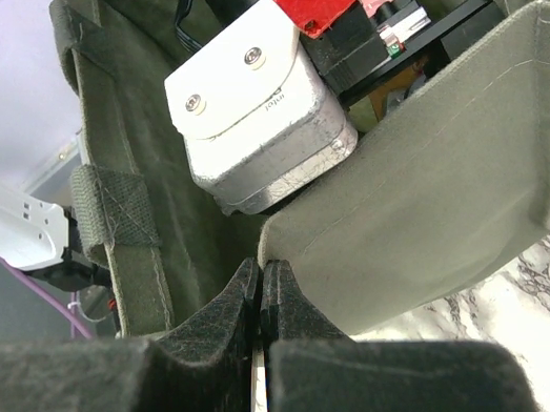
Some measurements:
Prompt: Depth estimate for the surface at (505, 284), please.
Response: 35.2 centimeters

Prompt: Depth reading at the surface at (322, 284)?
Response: 17.6 centimeters

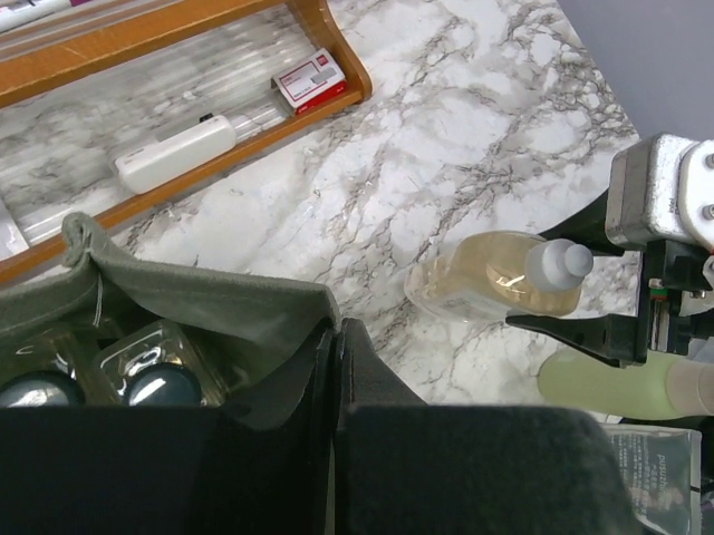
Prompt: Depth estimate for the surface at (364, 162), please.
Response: 46.6 centimeters

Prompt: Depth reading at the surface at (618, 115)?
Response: 60.4 centimeters

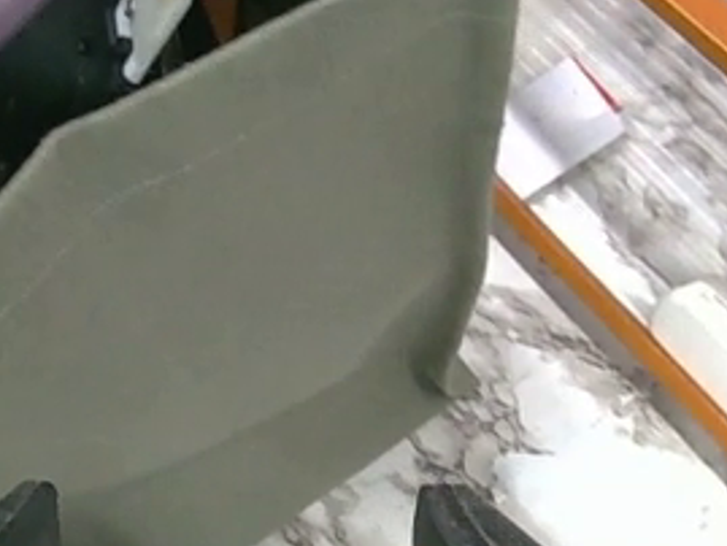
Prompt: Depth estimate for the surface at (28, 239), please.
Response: 22.1 centimeters

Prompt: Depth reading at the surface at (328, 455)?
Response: 45.9 centimeters

